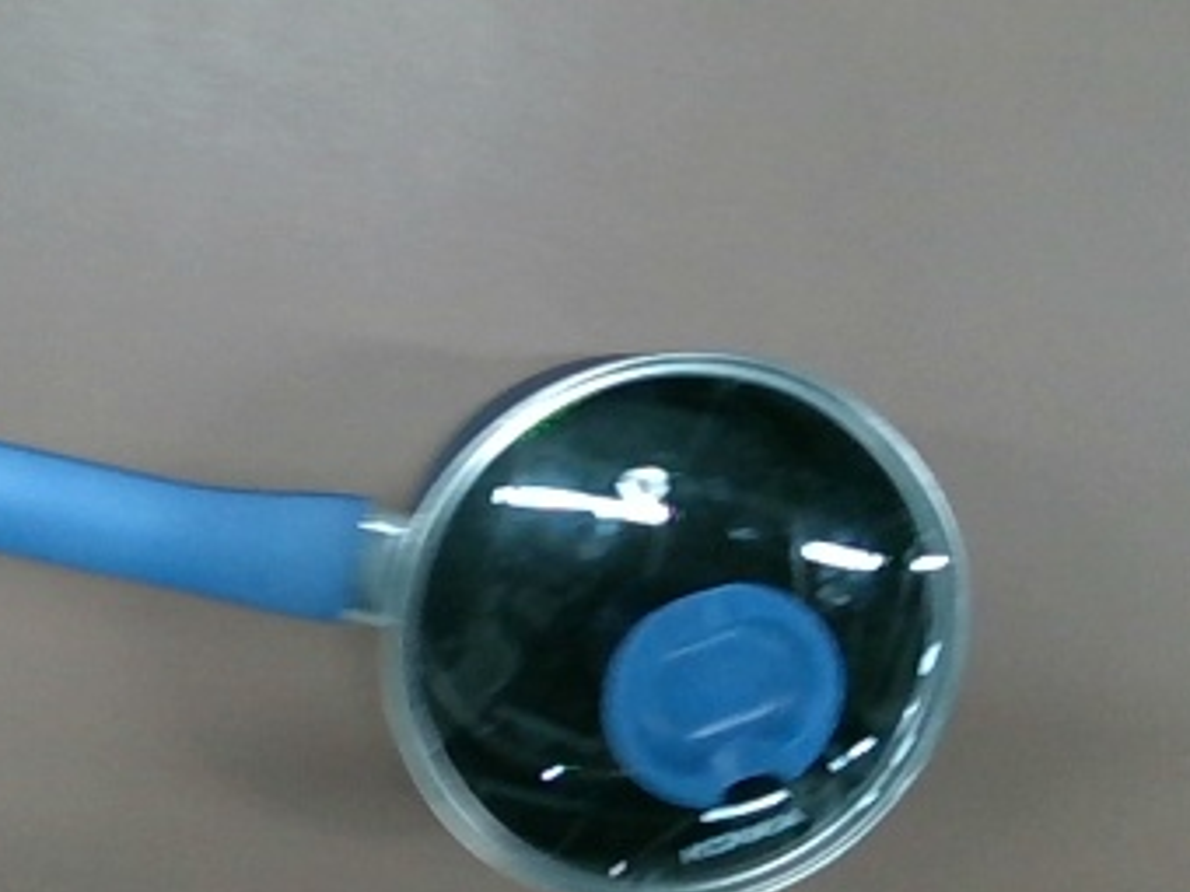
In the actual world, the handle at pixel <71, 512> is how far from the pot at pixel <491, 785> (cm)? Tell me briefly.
About 14.8 cm apart.
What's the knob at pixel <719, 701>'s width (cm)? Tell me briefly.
Just about 6.6 cm.
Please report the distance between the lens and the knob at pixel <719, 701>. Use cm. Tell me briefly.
Approximately 35.7 cm.
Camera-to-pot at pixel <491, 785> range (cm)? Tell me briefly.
40.9 cm.
